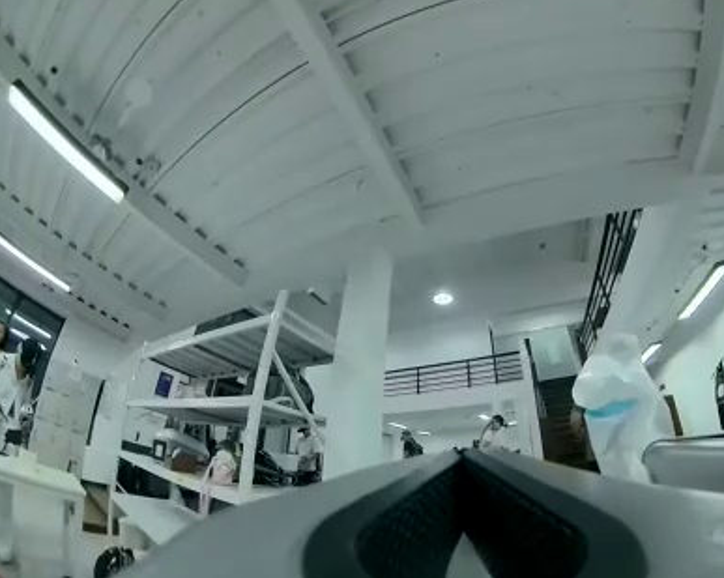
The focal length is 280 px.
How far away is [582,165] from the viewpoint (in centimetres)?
145.5

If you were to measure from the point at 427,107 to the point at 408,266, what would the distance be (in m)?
5.575

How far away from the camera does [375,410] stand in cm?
156.6

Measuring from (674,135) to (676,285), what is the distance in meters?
2.133

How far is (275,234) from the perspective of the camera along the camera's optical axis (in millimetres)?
2584

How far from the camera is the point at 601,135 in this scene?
1.249 meters

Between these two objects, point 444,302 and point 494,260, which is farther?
point 444,302

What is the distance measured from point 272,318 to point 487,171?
1.600 m

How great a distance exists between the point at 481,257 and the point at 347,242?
499.4cm

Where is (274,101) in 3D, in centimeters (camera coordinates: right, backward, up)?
(-57.4, -160.6, 110.5)

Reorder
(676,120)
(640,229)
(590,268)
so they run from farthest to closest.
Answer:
(590,268)
(640,229)
(676,120)

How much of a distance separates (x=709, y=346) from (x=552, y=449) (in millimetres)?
2992

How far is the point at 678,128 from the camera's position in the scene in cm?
96.3

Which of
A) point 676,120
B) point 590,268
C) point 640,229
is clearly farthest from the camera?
point 590,268

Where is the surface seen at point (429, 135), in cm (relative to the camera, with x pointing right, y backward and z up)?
(36.3, -160.7, 94.8)

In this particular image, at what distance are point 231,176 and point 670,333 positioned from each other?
6.395m

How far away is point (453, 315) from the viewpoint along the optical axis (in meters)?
7.734

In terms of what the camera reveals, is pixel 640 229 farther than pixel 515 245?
No

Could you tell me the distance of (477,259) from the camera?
6.481 metres

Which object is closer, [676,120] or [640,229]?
[676,120]

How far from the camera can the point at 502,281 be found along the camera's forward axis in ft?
22.565

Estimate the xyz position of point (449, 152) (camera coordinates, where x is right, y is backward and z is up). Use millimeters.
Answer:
(514, -1667, 886)

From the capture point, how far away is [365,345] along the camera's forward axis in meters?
1.702
